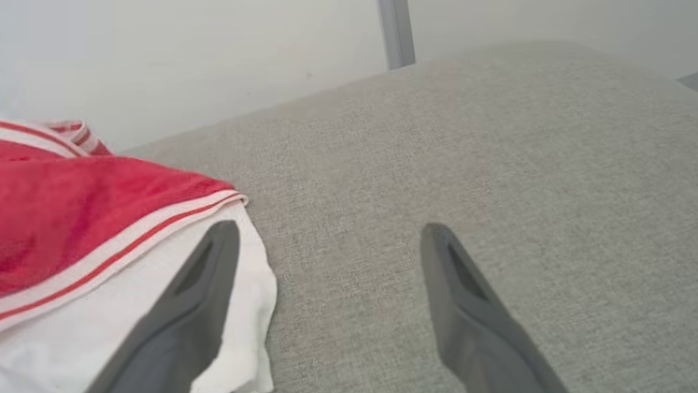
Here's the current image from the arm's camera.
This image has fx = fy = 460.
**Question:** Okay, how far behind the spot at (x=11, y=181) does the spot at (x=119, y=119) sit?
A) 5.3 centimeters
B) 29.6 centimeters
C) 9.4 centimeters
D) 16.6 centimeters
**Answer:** B)

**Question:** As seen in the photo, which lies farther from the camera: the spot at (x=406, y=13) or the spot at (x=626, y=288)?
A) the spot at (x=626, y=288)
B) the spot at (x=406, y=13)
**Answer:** B)

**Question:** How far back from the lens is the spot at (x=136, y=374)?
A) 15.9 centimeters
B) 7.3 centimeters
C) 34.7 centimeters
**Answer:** B)

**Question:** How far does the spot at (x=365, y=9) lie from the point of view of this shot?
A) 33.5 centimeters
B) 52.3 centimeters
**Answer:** B)

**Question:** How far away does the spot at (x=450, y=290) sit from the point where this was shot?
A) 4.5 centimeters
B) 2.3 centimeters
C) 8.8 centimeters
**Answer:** C)

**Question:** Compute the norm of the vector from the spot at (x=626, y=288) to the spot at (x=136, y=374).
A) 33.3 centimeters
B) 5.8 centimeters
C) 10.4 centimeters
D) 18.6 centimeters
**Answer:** D)

